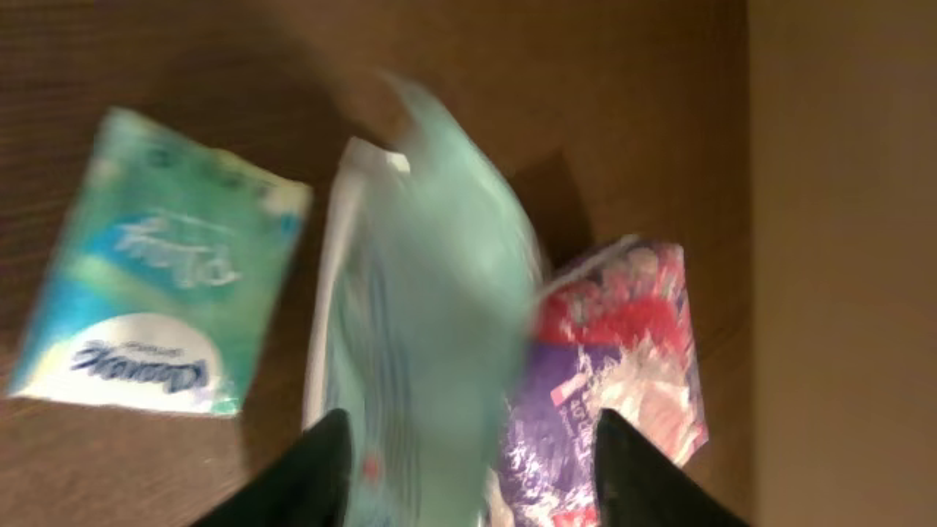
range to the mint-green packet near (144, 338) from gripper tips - 9 cm
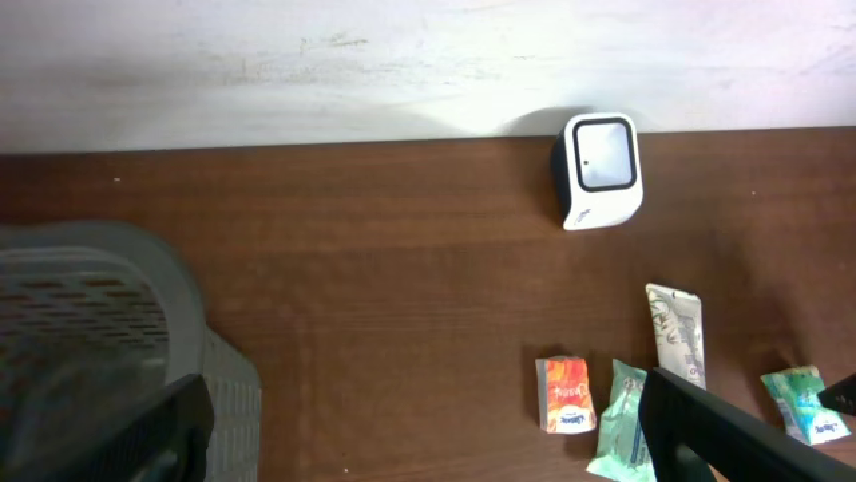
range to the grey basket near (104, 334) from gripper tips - 43 cm
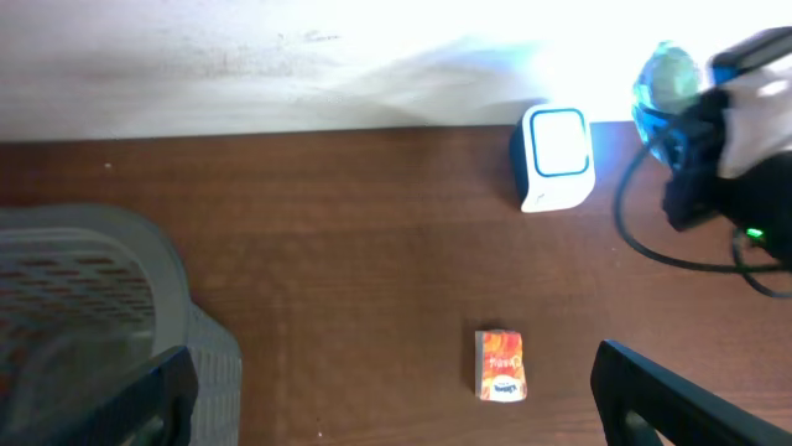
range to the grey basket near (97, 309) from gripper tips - 43 cm
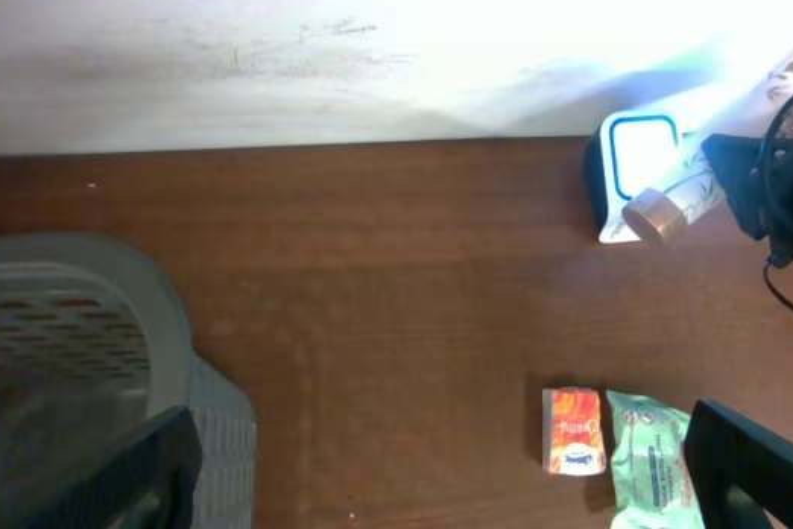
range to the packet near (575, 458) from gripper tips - 41 cm
